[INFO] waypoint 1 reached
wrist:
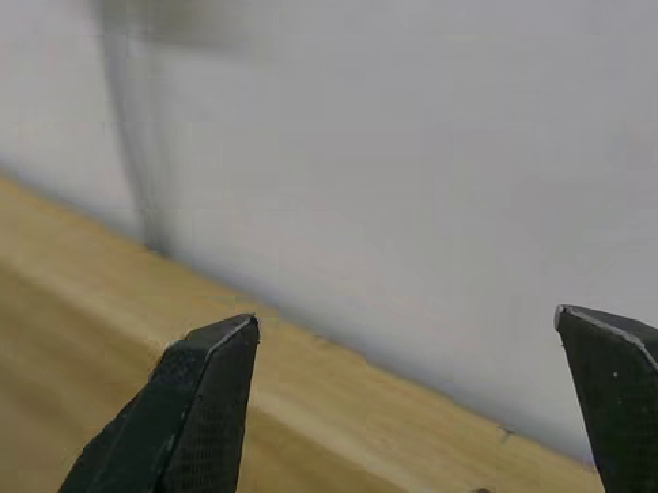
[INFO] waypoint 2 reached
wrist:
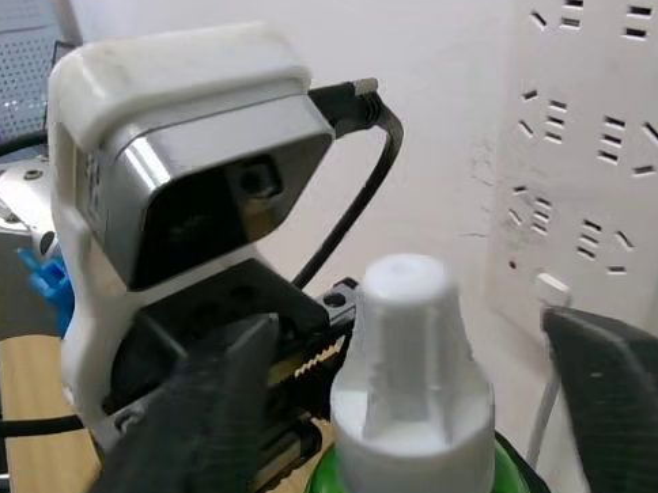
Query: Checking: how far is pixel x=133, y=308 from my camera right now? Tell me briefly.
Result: Looks like 13.1 centimeters.
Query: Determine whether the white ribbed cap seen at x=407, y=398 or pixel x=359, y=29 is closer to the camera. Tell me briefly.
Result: Should be the white ribbed cap seen at x=407, y=398.
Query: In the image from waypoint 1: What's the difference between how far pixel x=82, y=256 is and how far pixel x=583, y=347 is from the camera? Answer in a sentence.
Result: Pixel x=82, y=256 is 25.3 centimeters farther back.
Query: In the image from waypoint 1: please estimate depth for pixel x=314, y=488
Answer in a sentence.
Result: It's 22.5 centimeters away.
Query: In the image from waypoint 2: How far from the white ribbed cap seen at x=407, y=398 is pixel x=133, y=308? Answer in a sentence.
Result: That's roughly 7.7 centimeters.
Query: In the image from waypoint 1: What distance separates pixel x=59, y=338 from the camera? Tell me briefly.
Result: About 28.6 centimeters.
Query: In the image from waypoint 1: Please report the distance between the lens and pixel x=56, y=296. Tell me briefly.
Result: Close to 31.1 centimeters.
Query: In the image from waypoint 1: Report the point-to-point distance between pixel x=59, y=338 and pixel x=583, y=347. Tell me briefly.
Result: roughly 27.4 centimeters
